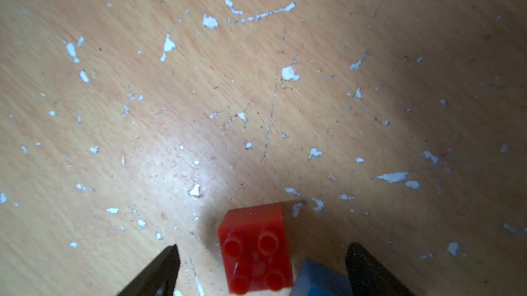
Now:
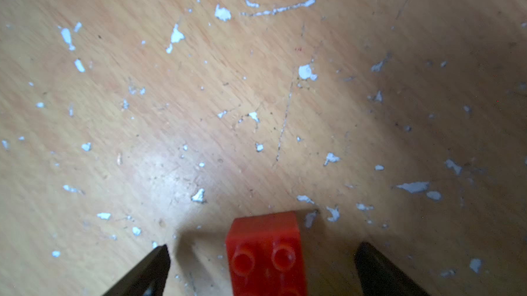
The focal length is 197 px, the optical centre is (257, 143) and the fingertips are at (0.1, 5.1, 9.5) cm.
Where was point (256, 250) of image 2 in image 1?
[244, 237]
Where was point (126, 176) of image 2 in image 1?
[130, 174]
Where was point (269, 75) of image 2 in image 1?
[255, 77]
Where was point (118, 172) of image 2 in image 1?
[123, 171]
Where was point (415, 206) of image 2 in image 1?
[394, 195]
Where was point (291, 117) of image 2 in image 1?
[276, 115]
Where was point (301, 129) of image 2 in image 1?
[286, 126]
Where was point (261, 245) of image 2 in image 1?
[249, 232]
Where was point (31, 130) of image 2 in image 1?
[45, 136]
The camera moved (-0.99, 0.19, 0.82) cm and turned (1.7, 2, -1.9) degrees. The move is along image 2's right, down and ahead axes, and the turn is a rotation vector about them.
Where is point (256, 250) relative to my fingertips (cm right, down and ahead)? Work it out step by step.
Match in image 1: (244, 237)
Lens distortion: small
With the camera's turn undone = (244, 237) rotated by (-1.7, -2, 1.9) degrees = (234, 244)
Parallax in x = 234 - 256 = -22 px
Pixels from centre = 234 - 257 = -23 px
Depth = (focal length · move right - pixels from centre · move ahead) / parallax = (197 · (-0.99) - (-23) · 0.82) / (-22) = (-195.03 - (-18.86)) / (-22) = -176.17 / (-22) = 8.0 cm
Right of the camera ≈ 0.0 cm
Down from the camera ≈ 4.1 cm
Offset = (right, down, depth) - fingertips = (0.0, 4.1, 8.0) - (0.1, 5.1, 9.5) = (-0.1, -1.0, -1.5) cm
Between the fingers? maybe
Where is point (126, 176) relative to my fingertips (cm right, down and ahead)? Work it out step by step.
Match in image 1: (130, 174)
Lens distortion: small
With the camera's turn undone = (130, 174) rotated by (-1.7, -2, 1.9) degrees = (118, 176)
Parallax in x = 118 - 126 = -8 px, too small to triangulate
Estimated depth ≈ 10.4 cm
Right of the camera = (x - centre x) · depth / focal length = (126 - 257) · 10.4 / 197 = -6.9 cm
Down from the camera = (y - centre y) · depth / focal length = (176 - 143) · 10.4 / 197 = 1.7 cm
Offset = (right, down, depth) - fingertips = (-6.9, 1.7, 10.4) - (0.1, 5.1, 9.5) = (-7.0, -3.4, 0.9) cm
Between the fingers? no
